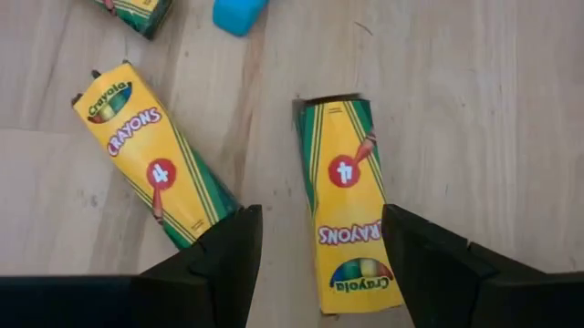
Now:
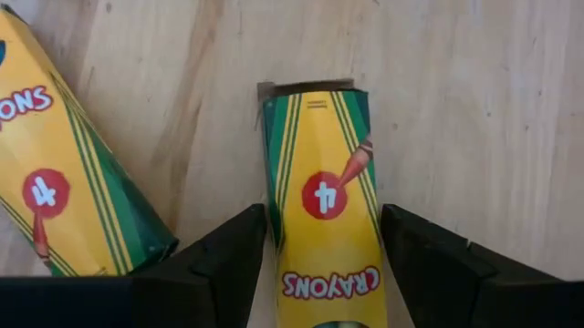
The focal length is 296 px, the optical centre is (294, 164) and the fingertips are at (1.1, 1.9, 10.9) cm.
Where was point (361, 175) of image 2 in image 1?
[369, 157]
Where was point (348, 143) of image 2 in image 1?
[358, 135]
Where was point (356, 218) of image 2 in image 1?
[367, 186]
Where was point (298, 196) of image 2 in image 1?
[326, 172]
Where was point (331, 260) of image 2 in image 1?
[352, 215]
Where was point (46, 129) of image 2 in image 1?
[159, 134]
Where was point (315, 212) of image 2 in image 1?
[338, 182]
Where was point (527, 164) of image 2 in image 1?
[497, 141]
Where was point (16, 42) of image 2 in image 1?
[137, 81]
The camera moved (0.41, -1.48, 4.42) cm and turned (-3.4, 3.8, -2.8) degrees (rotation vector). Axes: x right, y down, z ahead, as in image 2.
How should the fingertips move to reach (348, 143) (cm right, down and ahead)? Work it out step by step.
Same point in image 1: (358, 135)
Lens distortion: small
Corrected for the turn = (358, 135) rotated by (3.4, -3.8, 2.8) degrees = (340, 120)
Disparity in y = 120 - 143 = -23 px
Pixels from centre = 120 - 164 = -44 px
Depth = (focal length * move down - pixels from centre * move ahead) / disparity = (296 * (-1.48) - (-44) * 4.42) / (-23) = (-438.08 - (-194.48)) / (-23) = -243.6 / (-23) = 10.6 cm
Right of the camera = (x - centre x) * depth / focal length = (348 - 294) * 10.6 / 296 = 1.9 cm
Down from the camera = (y - centre y) * depth / focal length = (143 - 164) * 10.6 / 296 = -0.8 cm
Offset = (right, down, depth) - fingertips = (1.9, -0.8, 10.6) - (1.1, 1.9, 10.9) = (0.8, -2.7, -0.3) cm
Between the fingers? no
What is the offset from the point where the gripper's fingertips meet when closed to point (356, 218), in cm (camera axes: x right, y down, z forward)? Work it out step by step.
Same point in image 1: (367, 186)
Lens distortion: small
Corrected for the turn = (367, 186) rotated by (3.4, -3.8, 2.8) degrees = (346, 171)
Disparity in y = 171 - 218 = -47 px
Pixels from centre = 171 - 164 = 7 px
Depth = (focal length * move down - pixels from centre * move ahead) / disparity = (296 * (-1.48) - 7 * 4.42) / (-47) = (-438.08 - 30.94) / (-47) = -469.02 / (-47) = 10.0 cm
Right of the camera = (x - centre x) * depth / focal length = (356 - 294) * 10.0 / 296 = 2.1 cm
Down from the camera = (y - centre y) * depth / focal length = (218 - 164) * 10.0 / 296 = 1.8 cm
Offset = (right, down, depth) - fingertips = (2.1, 1.8, 10.0) - (1.1, 1.9, 10.9) = (1.0, -0.1, -0.9) cm
Between the fingers? yes
